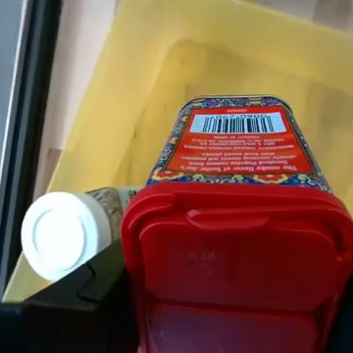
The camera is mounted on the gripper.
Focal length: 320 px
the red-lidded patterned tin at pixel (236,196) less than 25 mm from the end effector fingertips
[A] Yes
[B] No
B
